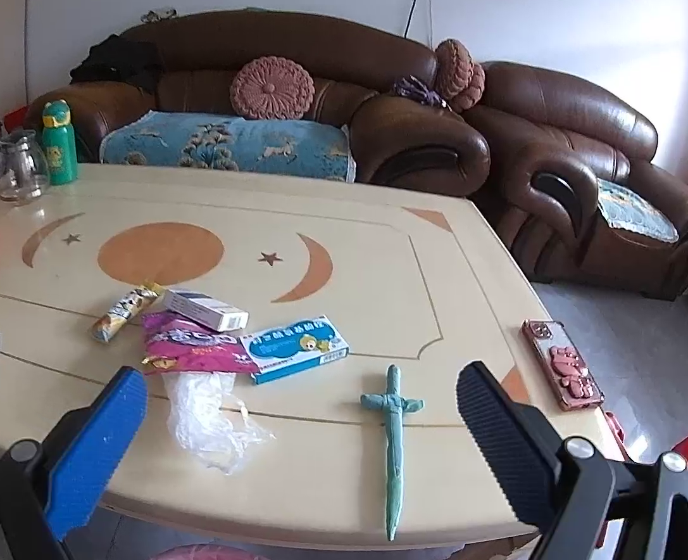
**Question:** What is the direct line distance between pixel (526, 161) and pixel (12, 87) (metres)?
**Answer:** Somewhere around 3.041 m.

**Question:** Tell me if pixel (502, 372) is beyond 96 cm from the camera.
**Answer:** No

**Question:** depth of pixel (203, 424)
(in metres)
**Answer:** Pixel (203, 424) sits about 0.287 m away.

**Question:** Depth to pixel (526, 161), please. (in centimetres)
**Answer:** Roughly 128.4 cm from the viewpoint.

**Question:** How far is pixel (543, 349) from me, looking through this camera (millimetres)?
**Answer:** It's roughly 492 mm from the lens.

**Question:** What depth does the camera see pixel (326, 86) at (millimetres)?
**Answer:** 1624 mm or so.

